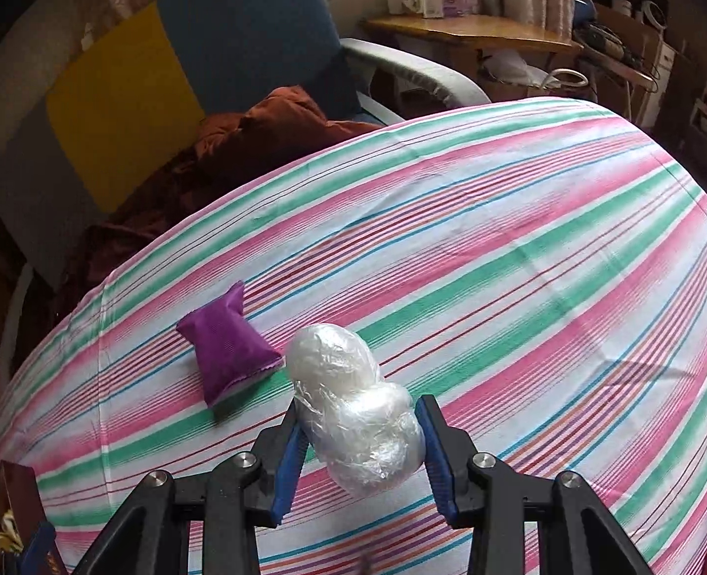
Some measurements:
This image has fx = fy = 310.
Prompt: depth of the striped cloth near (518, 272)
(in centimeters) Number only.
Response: 17.9

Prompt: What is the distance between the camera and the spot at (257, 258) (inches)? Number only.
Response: 8.9

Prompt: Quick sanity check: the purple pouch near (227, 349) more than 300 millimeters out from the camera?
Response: No

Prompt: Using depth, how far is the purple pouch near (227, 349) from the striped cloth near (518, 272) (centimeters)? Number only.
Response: 18.9

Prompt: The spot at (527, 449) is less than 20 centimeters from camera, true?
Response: Yes

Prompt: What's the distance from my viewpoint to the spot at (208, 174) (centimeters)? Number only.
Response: 39.6

